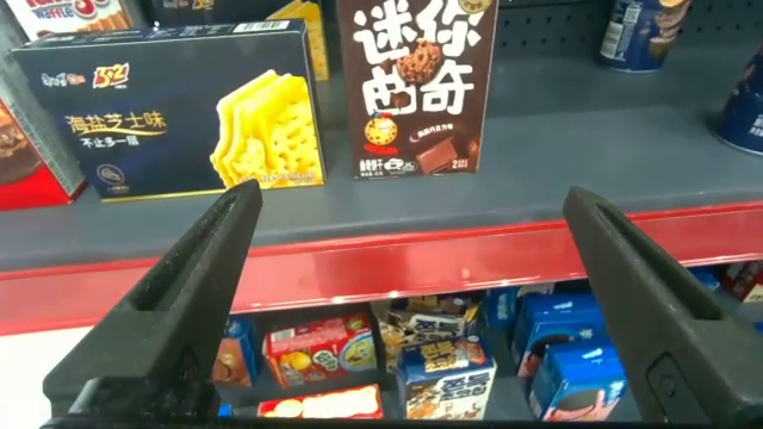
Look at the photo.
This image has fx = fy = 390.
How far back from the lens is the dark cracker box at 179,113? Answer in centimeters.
Looking through the camera, the dark cracker box at 179,113 is about 23.7 centimeters away.
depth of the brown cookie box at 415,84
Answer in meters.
The depth of the brown cookie box at 415,84 is 0.239 meters.
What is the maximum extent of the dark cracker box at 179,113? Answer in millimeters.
At its longest, the dark cracker box at 179,113 measures roughly 164 millimeters.
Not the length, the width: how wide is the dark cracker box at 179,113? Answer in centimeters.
The breadth of the dark cracker box at 179,113 is about 11.1 centimeters.
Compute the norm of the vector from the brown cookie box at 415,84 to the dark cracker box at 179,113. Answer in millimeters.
Measured point to point, the brown cookie box at 415,84 and the dark cracker box at 179,113 are 145 millimeters apart.
